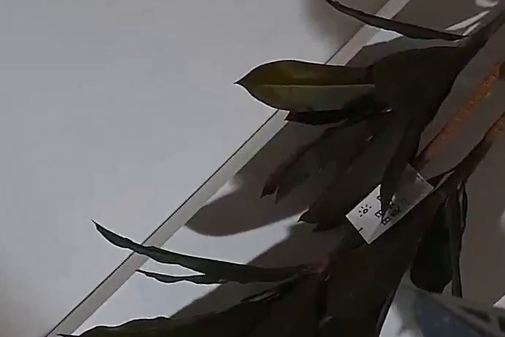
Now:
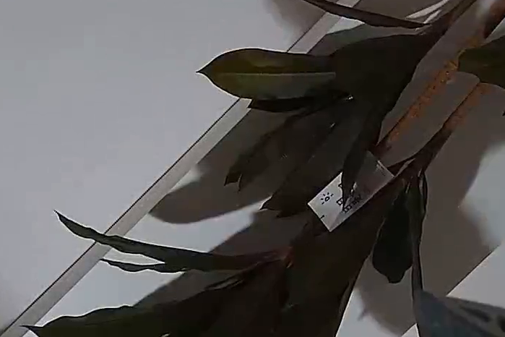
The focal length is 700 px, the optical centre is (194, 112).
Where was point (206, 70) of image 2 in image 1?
[244, 82]
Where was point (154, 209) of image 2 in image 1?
[192, 220]
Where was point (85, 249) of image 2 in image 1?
[122, 260]
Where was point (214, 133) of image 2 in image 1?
[252, 145]
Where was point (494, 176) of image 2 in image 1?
out of view
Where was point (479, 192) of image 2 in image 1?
out of view
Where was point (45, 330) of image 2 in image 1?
out of view
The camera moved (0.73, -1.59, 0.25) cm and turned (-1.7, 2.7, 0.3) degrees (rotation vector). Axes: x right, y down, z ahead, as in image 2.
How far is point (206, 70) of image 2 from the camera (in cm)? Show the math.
Match in image 1: (244, 82)
Lens distortion: small
Without the rotation = (244, 82) rotated by (1.7, -2.7, -0.3) degrees = (211, 61)
Disparity in y = 61 − 70 = -9 px, too small to triangulate
Estimated depth ≈ 111.0 cm
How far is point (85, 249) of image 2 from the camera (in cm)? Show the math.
Match in image 1: (122, 260)
Lens distortion: small
Without the rotation = (122, 260) rotated by (1.7, -2.7, -0.3) degrees = (90, 240)
Disparity in y = 240 − 249 = -9 px, too small to triangulate
Estimated depth ≈ 144.2 cm
